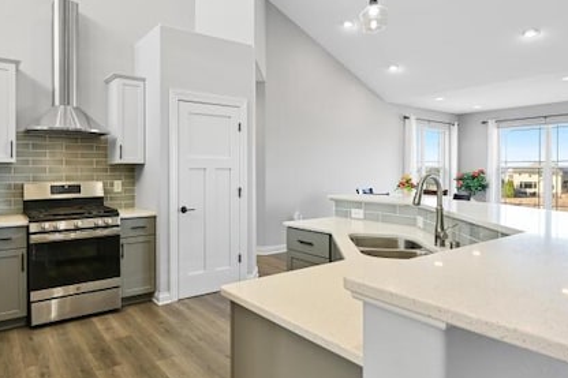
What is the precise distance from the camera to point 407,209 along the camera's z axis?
3.12 meters

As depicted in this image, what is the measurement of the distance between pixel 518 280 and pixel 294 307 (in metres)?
0.61

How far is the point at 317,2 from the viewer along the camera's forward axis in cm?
549

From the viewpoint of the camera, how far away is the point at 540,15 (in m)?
4.76

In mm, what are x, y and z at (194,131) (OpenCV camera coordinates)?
(-931, -590, 3745)

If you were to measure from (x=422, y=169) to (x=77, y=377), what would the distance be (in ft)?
27.2

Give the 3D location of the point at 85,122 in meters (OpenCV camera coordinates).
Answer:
(-1.89, -0.64, 3.31)

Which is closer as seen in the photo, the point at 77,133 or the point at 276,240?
the point at 77,133

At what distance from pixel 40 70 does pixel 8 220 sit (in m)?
1.56

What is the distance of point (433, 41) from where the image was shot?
5.67 m

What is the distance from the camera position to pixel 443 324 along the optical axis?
666mm

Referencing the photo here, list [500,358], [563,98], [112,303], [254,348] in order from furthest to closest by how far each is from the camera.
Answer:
[563,98], [112,303], [254,348], [500,358]

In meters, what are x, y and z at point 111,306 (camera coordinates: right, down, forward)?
(-1.55, 1.05, 3.21)

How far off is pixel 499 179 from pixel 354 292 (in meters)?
9.79

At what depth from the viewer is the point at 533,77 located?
6209mm

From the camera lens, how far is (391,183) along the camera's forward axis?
823 cm

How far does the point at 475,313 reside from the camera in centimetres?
63

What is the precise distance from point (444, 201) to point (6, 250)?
322 cm

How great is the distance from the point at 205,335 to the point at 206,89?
2374mm

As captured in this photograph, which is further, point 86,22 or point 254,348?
point 86,22

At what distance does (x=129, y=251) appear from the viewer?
3.41m

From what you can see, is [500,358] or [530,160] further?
[530,160]

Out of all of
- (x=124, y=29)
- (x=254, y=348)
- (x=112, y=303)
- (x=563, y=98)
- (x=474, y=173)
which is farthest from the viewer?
(x=474, y=173)
